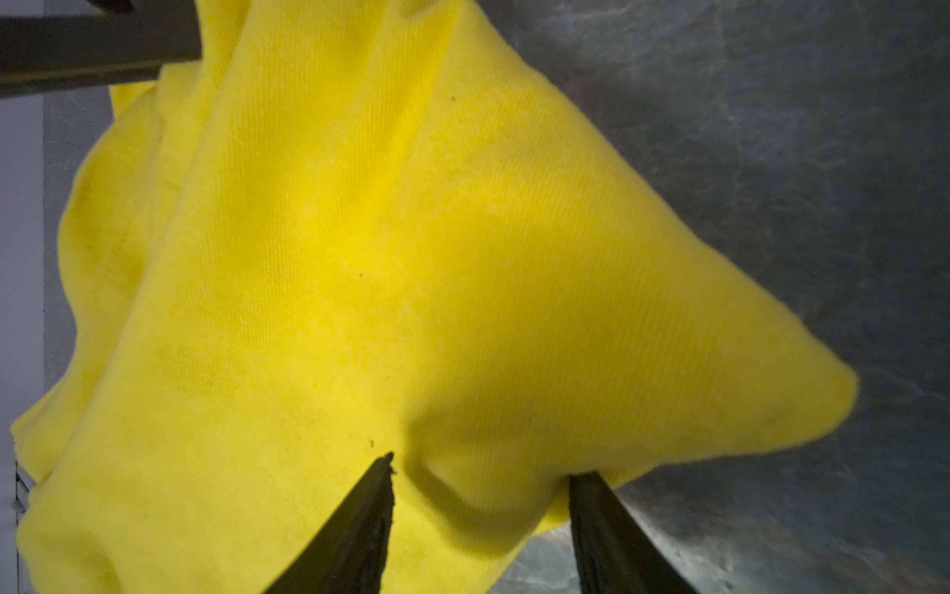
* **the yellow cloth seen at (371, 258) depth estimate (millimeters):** 102
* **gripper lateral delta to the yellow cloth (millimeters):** 33 to the left
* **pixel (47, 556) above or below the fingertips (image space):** below
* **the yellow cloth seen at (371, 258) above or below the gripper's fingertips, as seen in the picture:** above
